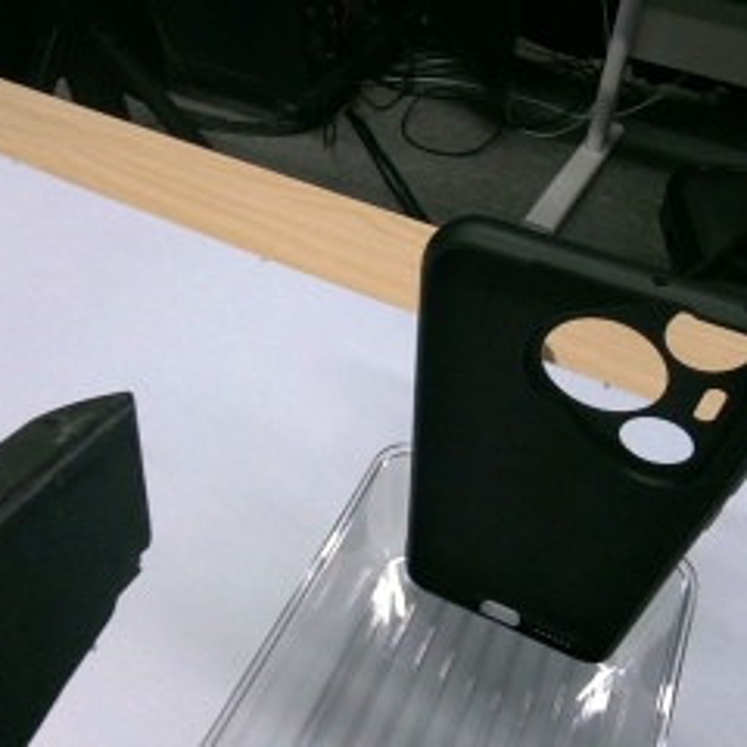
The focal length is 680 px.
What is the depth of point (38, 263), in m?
0.38
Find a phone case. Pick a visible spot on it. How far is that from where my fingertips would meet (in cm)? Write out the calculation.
Where the fingertips would meet: at (466, 411), depth ≈ 11.2 cm
Phone case: at (558, 518), depth ≈ 19.0 cm
Forward = object depth − fingertip depth = 19.0 − 11.2 = 7.8 cm
Right of the fingertips ≈ 3.2 cm
Down from the fingertips ≈ 3.4 cm
Distance = √(forward² + right² + down²) = √(7.8² + 3.2² + 3.4²) = 9.1 cm
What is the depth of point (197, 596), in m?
0.26
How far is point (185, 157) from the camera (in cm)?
48.7
